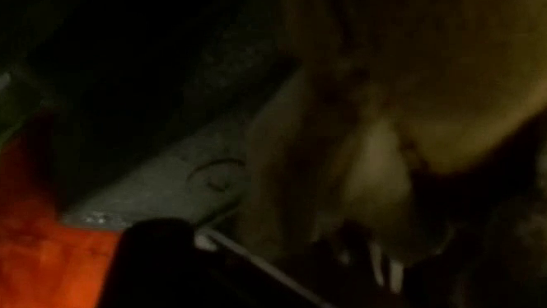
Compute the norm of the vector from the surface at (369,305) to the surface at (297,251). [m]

Approximately 0.015 m

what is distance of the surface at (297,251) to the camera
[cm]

Approximately 9.9 cm

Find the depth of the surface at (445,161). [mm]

Approximately 84 mm

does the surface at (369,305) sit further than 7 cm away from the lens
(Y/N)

Y

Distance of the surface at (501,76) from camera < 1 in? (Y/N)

N

